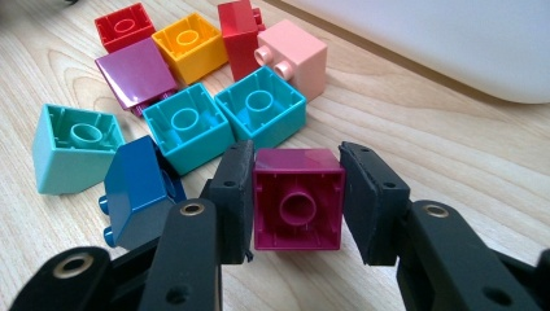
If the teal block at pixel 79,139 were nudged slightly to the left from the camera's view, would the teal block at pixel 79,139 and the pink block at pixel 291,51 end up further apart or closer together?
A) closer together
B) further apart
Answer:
B
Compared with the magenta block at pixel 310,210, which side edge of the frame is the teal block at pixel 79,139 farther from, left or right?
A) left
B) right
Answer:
B
